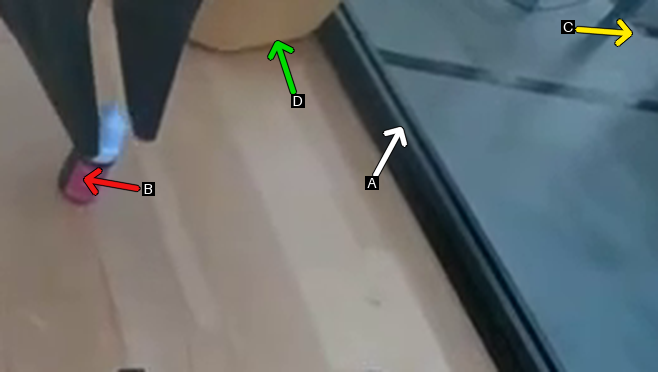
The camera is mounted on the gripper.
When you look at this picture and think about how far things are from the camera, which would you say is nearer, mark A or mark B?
Mark B.
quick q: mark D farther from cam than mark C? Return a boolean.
False
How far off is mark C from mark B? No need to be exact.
Around 3952 mm.
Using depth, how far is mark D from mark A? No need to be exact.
Around 90 mm.
